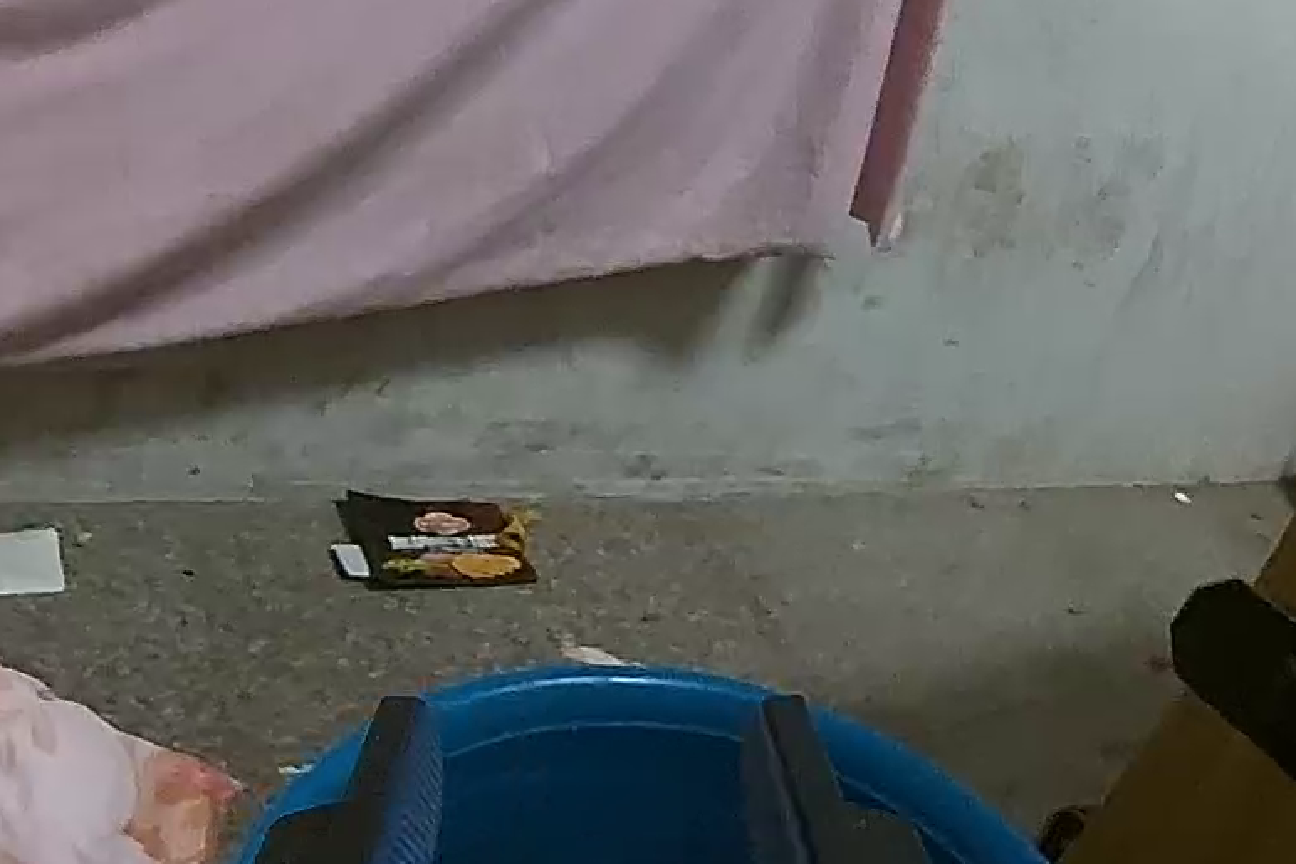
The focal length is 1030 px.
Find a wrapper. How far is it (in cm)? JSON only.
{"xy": [438, 541], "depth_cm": 115.0}
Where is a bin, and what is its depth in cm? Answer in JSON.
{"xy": [979, 853], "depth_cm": 29.6}
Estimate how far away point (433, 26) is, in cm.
83.1
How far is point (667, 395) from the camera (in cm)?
124.6
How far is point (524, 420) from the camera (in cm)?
119.4
